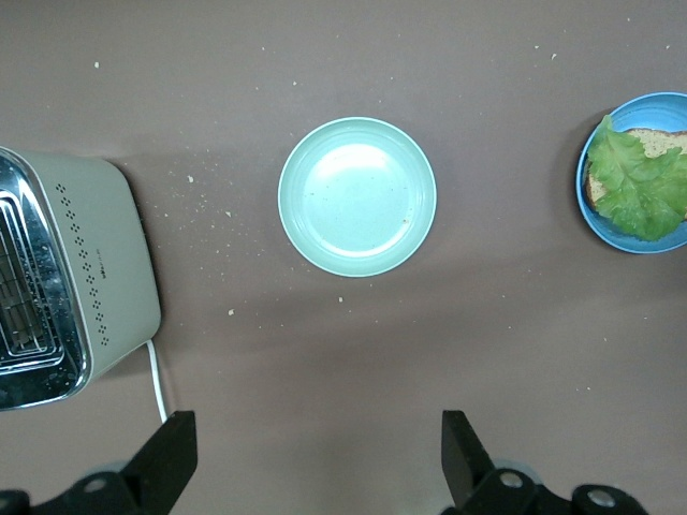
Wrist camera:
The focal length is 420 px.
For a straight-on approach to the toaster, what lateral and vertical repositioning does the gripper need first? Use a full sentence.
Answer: To aim the arm at the toaster, jog it 0.245 m to the left and 0.001 m up.
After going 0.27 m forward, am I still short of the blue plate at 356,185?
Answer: Yes
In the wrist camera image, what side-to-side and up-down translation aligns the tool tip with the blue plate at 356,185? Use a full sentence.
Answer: Aligning the claw with the blue plate at 356,185 in the gripper's frame takes 0.023 m to the right and 0.128 m up.
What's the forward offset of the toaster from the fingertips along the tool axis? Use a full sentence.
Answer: Measured along the approach axis, the fingertips are short of the toaster by 0.230 m.
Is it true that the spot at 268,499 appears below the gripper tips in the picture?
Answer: Yes.
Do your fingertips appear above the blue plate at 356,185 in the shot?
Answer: No.
